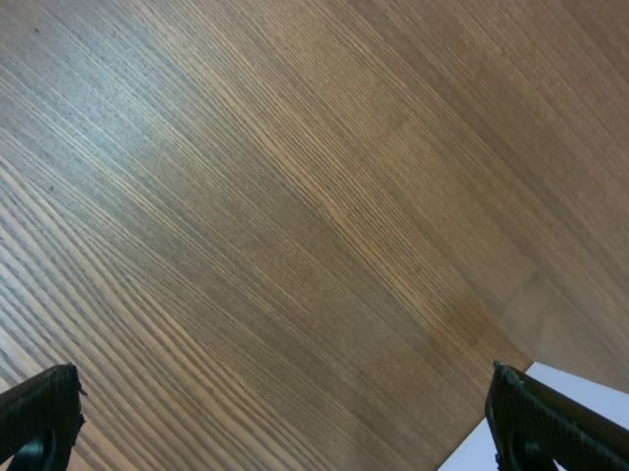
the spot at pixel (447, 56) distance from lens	0.340 metres
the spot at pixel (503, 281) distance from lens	0.349 metres
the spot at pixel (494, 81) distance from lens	0.352 metres
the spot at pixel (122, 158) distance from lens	0.266 metres
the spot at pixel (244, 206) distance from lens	0.289 metres
